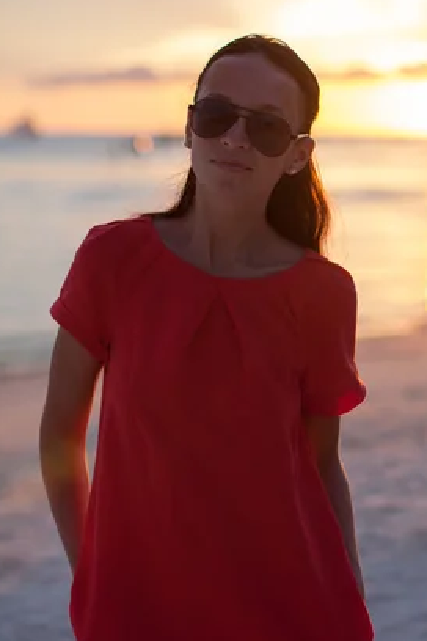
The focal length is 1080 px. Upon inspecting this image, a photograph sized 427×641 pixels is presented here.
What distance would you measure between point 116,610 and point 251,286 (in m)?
0.66

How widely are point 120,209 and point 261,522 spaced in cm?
2888

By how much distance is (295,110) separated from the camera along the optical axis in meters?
2.15

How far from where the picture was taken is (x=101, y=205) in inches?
1264

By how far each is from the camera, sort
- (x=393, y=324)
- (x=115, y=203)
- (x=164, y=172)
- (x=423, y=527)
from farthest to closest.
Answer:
(x=164, y=172) → (x=115, y=203) → (x=393, y=324) → (x=423, y=527)

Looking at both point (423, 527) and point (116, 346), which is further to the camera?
point (423, 527)

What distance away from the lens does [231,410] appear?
1.97 m

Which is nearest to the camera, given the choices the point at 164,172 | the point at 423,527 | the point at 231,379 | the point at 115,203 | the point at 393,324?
the point at 231,379

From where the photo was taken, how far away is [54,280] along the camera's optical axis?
17867 mm

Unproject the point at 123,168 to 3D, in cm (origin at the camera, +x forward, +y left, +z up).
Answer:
(5499, 458, 770)

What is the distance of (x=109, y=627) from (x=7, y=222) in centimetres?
2508

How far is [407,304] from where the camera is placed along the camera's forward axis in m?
16.4

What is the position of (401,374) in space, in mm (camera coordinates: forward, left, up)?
(10300, -1791, -517)

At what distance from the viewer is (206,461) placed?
6.49ft

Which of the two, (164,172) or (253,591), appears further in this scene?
(164,172)

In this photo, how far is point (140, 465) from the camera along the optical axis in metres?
2.02

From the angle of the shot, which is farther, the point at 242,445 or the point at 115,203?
the point at 115,203

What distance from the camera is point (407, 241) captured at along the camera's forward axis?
82.3 ft

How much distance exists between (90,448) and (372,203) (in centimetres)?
3019

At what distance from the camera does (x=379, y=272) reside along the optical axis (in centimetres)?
1964

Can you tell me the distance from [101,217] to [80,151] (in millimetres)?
50047

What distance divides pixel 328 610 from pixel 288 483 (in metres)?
0.27

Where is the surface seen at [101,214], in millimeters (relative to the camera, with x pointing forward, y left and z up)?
(29112, 3011, 2846)
